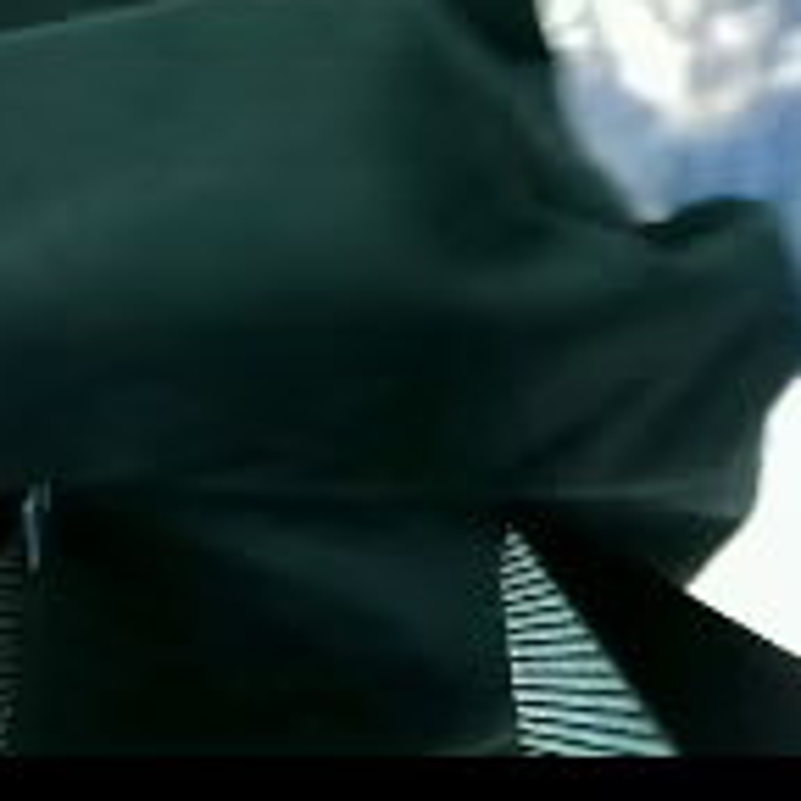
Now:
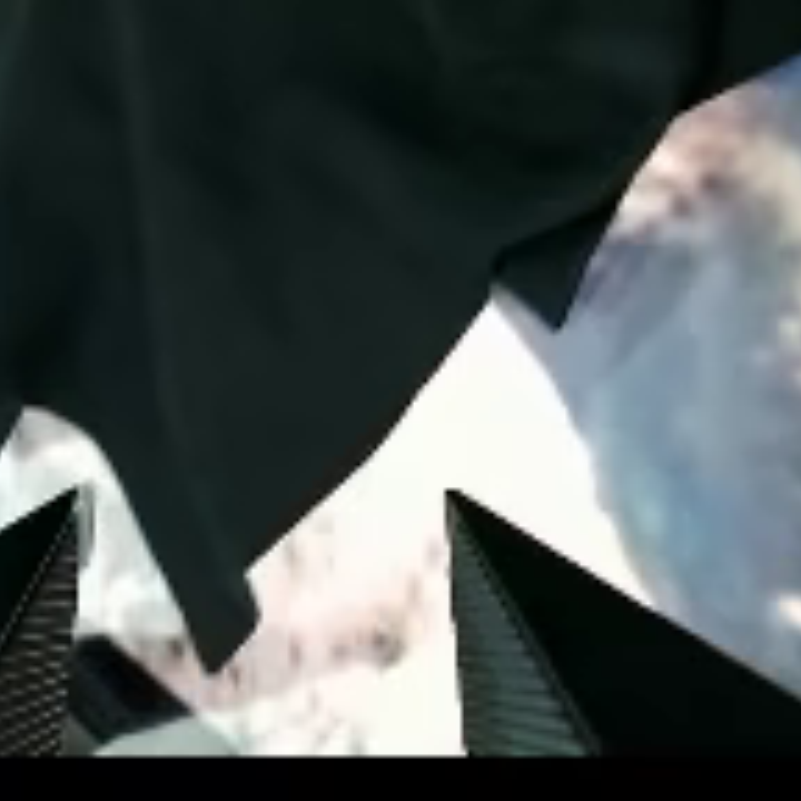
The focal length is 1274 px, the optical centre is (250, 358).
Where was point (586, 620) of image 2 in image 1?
on the gripper
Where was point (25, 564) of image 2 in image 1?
on the gripper
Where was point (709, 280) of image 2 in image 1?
out of view
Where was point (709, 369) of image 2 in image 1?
out of view
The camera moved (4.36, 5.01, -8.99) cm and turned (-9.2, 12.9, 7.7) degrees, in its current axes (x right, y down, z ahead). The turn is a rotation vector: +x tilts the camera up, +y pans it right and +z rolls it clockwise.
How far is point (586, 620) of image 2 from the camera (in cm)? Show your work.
Match in image 1: it moves with the camera, so can't triangulate
Estimated depth ≈ 9.1 cm
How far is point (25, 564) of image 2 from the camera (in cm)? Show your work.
Match in image 1: it moves with the camera, so can't triangulate
Estimated depth ≈ 10.1 cm
